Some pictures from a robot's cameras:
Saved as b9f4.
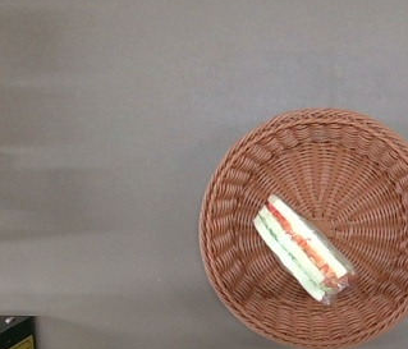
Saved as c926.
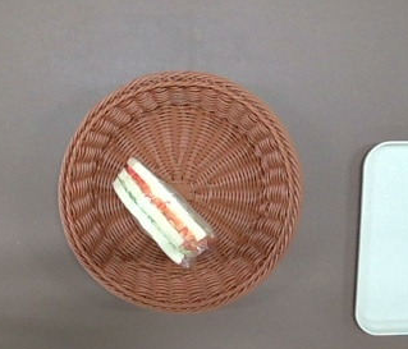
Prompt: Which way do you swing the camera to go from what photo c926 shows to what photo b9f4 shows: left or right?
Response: left

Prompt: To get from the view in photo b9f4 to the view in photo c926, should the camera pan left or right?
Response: right

